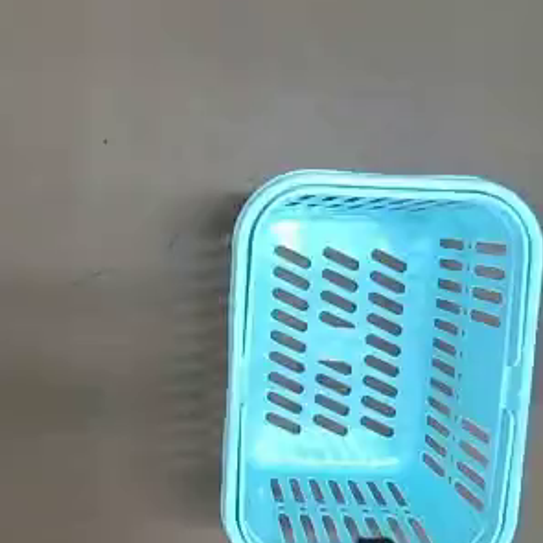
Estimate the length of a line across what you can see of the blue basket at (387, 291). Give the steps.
Real size: about 19.8 cm
Edge pixels: (231, 371), (531, 384)
Size in pixels = sqrt((531 - 231)^2 + (384 - 371)^2) = 300 px
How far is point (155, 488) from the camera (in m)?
0.63
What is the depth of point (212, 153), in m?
0.60
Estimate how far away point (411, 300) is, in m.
0.61
